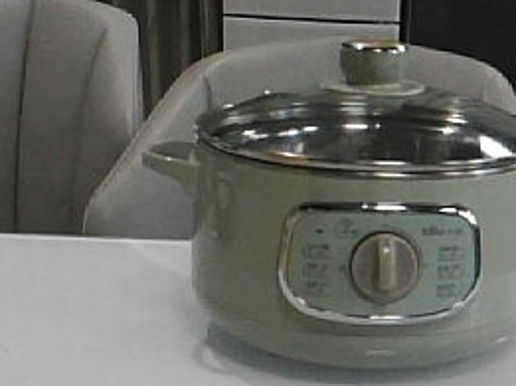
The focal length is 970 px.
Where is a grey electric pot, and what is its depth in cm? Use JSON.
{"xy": [370, 212], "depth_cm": 56.6}
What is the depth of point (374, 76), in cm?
64.4
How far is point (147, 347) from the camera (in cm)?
66.9
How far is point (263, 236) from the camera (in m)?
0.59
